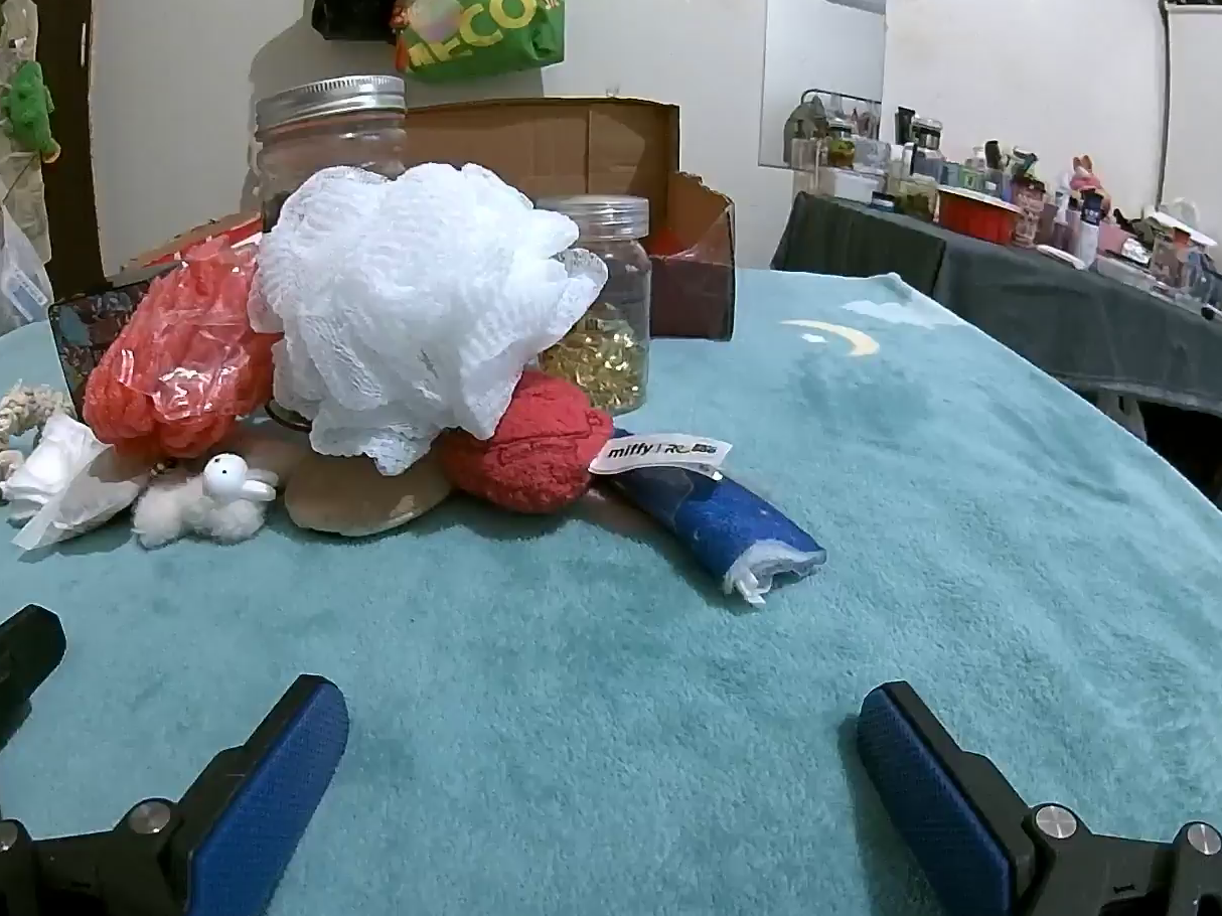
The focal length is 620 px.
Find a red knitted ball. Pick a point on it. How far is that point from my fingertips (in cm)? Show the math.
Where the fingertips would meet: pixel (605, 680), depth ~ 12.9 cm
Red knitted ball: pixel (525, 452), depth ~ 15.2 cm
Forward = object depth - fingertip depth = 15.2 - 12.9 = 2.3 cm
Right of the fingertips ~ -1.9 cm
Down from the fingertips ~ -5.0 cm
Distance = sqrt(forward**2 + right**2 + down**2) = sqrt(2.3**2 + (-1.9)**2 + (-5.0)**2) = 5.8 cm
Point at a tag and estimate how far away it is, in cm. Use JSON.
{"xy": [662, 453], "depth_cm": 15.1}
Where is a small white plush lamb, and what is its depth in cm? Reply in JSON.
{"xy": [213, 502], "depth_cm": 14.9}
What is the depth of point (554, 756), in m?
0.10
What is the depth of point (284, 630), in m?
0.13
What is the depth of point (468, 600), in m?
0.14
